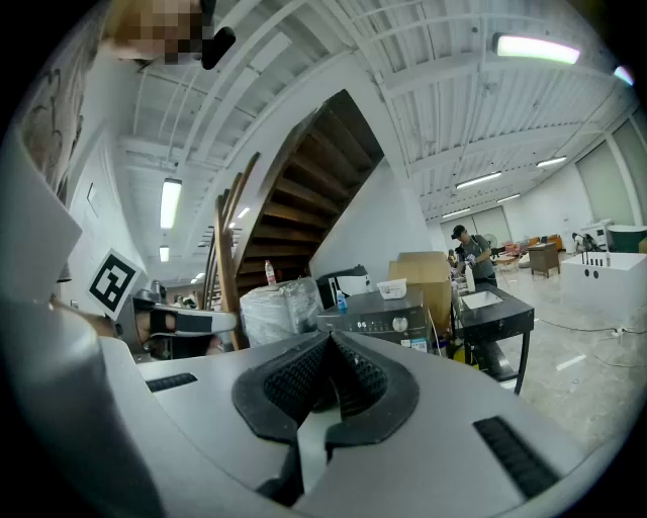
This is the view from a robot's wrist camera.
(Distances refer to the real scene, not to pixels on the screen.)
the point at (x=436, y=292)–the point at (x=302, y=266) distance - 2.07 metres
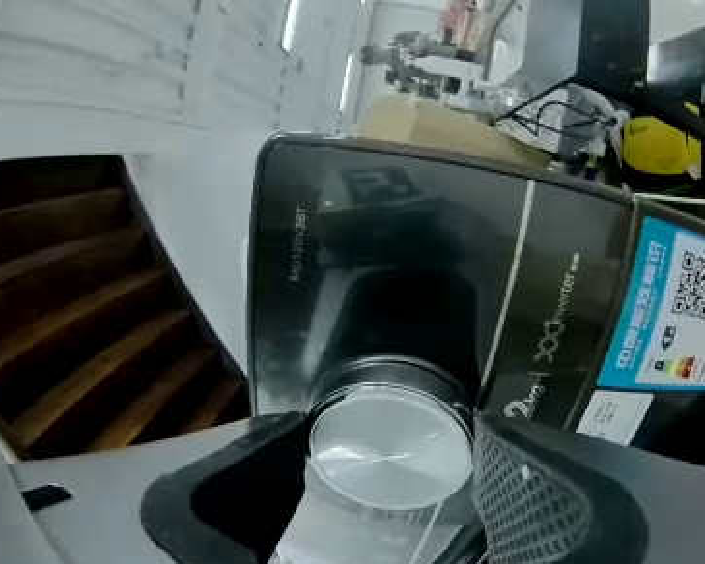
the point at (x=470, y=441)–the point at (x=257, y=49) distance - 3.89 metres
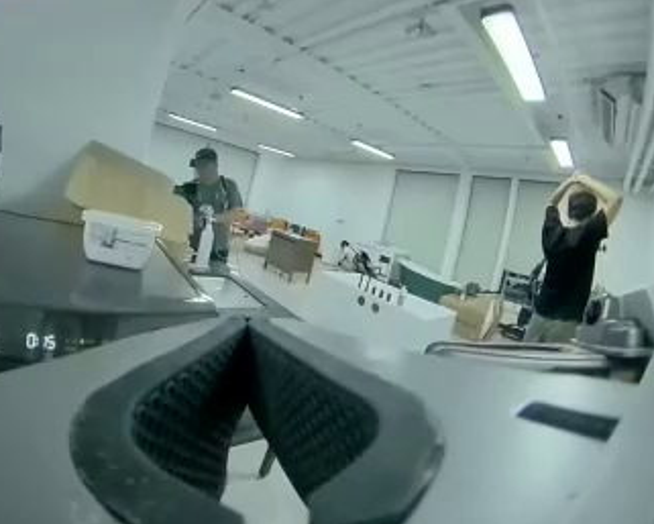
the point at (x=92, y=133)–the point at (x=463, y=202) distance - 5.66 metres
